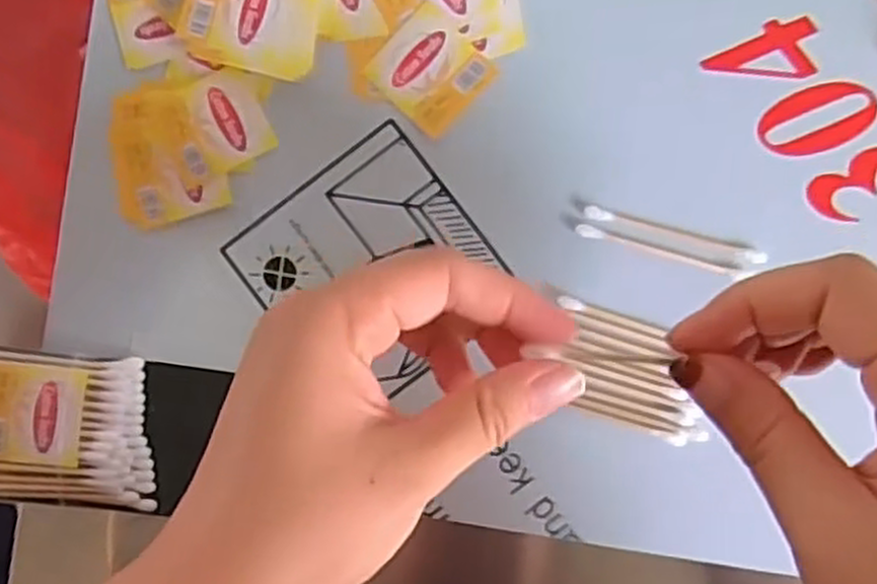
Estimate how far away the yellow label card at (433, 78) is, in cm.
33.2
